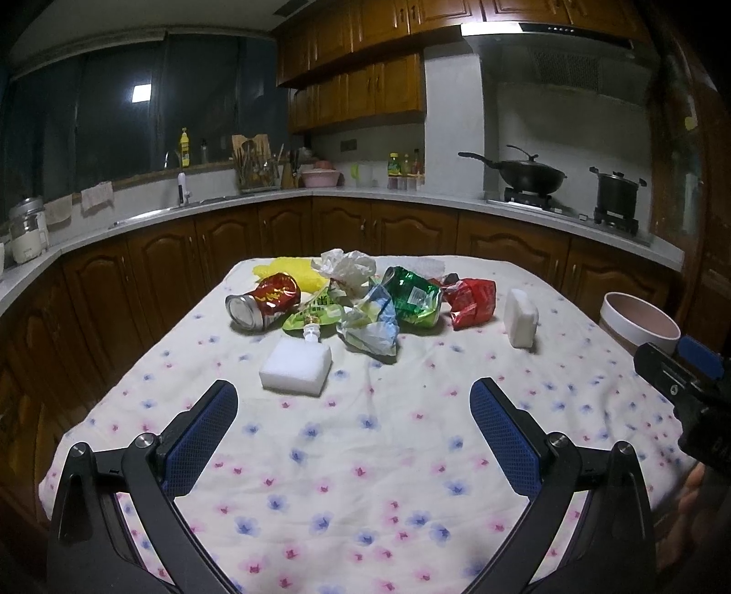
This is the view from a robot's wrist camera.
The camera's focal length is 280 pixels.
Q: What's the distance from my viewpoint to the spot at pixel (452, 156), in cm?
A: 119.2 centimetres
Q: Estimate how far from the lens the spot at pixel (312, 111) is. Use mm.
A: 1658 millimetres
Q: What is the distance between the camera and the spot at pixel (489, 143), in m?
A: 1.093 metres
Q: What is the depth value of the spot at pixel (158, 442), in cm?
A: 6.0 centimetres
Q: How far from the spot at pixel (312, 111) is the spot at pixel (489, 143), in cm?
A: 124.4 centimetres
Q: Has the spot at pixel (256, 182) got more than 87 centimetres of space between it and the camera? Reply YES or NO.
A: YES
